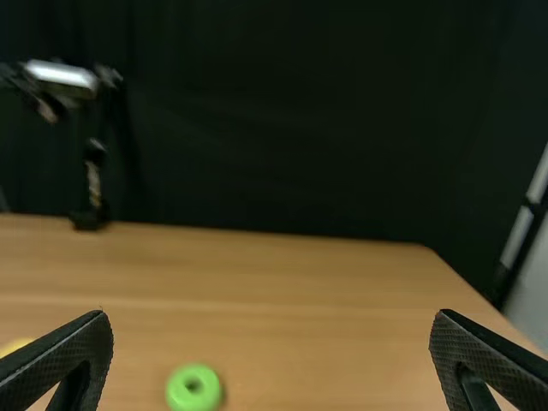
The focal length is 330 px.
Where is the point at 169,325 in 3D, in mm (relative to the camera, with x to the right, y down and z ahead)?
(-124, 150, 417)

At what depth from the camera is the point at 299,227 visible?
76.0 centimetres

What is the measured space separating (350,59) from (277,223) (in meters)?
0.369

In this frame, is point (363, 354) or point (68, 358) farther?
point (363, 354)

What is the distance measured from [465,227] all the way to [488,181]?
116 mm

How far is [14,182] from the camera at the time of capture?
67.7cm

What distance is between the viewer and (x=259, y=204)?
0.737 m

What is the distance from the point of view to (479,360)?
7.2 centimetres

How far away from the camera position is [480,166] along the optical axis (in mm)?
719

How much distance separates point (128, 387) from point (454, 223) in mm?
734

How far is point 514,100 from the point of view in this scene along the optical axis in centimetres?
66.9

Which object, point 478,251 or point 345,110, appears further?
point 478,251

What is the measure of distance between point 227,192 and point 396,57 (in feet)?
1.410

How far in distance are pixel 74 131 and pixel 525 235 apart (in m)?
0.997

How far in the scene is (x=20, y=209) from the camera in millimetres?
700

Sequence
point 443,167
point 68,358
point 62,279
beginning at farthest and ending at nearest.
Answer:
point 443,167 → point 62,279 → point 68,358

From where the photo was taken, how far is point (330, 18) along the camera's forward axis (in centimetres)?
60.6

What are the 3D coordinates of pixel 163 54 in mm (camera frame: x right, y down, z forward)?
(-196, -287, 621)

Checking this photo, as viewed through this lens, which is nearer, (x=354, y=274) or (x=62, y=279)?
(x=62, y=279)

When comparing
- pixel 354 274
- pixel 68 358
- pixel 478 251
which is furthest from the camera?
pixel 478 251

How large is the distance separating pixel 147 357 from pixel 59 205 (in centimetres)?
48.7

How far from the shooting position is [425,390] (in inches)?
14.83

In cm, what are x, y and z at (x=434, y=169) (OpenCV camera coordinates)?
(36.1, -8.2, 71.8)
